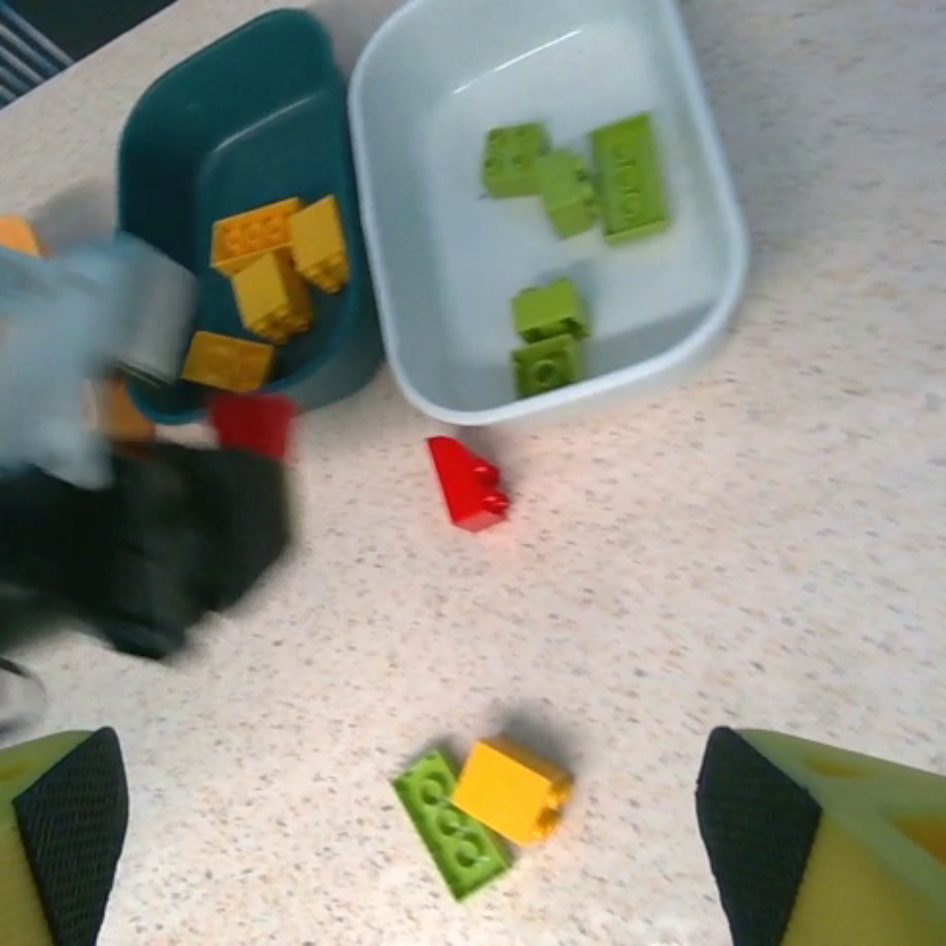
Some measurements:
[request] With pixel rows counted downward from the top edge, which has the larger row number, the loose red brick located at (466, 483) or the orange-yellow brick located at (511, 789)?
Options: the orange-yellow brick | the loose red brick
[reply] the orange-yellow brick
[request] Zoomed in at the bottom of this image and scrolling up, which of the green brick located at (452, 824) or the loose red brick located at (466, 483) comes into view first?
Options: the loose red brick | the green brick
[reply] the green brick
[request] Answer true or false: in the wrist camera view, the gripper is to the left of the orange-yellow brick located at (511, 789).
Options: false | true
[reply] true
